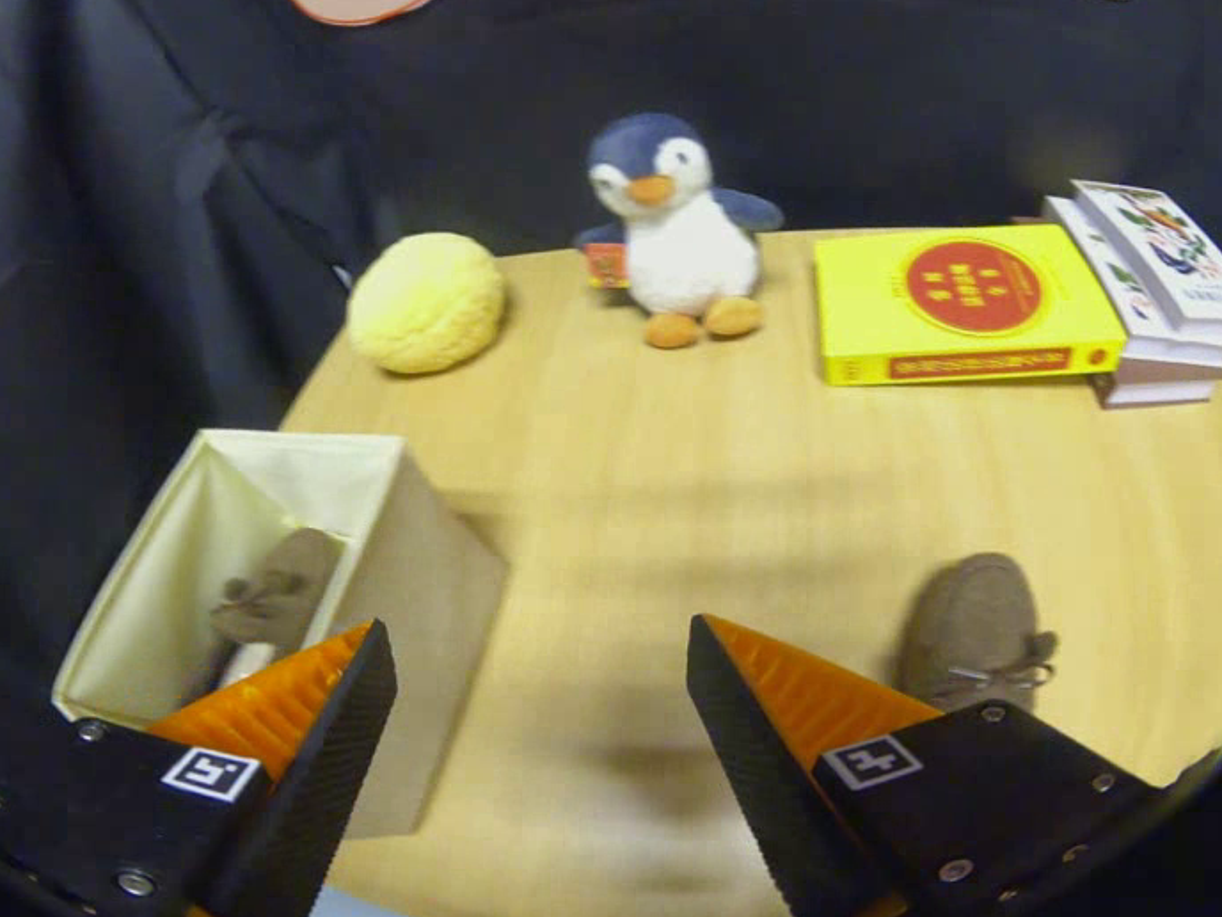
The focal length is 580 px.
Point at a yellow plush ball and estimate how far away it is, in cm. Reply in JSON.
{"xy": [427, 301], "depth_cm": 53.0}
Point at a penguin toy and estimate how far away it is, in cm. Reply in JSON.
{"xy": [679, 230], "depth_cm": 46.9}
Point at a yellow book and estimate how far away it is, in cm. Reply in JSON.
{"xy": [963, 304], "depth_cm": 38.2}
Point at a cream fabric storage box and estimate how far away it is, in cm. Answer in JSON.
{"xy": [434, 585], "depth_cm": 31.6}
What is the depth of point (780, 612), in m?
0.327
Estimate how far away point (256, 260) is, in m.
0.878
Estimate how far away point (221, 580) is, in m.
0.377
